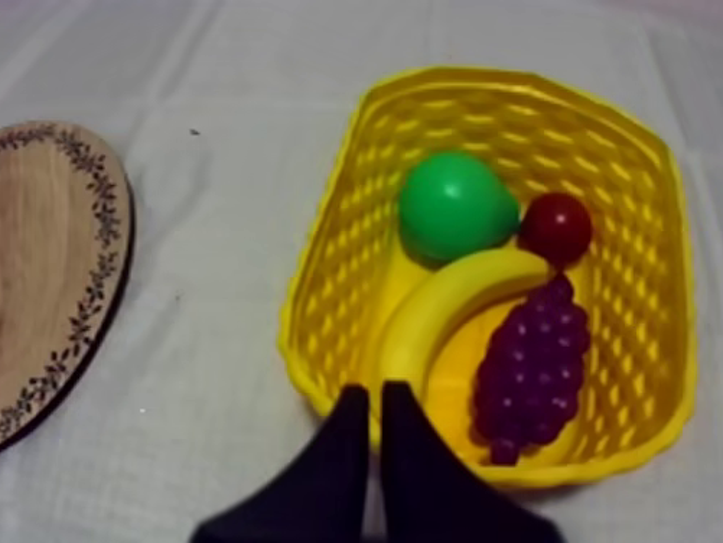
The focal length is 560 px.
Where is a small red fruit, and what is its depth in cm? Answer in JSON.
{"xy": [556, 227], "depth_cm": 33.1}
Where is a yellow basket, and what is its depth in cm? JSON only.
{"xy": [556, 140], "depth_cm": 32.9}
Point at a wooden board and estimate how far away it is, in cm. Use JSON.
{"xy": [16, 214], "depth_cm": 37.5}
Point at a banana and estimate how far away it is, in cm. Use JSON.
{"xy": [498, 272], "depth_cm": 32.2}
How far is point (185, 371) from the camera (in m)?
0.32
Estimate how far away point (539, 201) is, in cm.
34.1
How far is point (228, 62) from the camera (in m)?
0.46
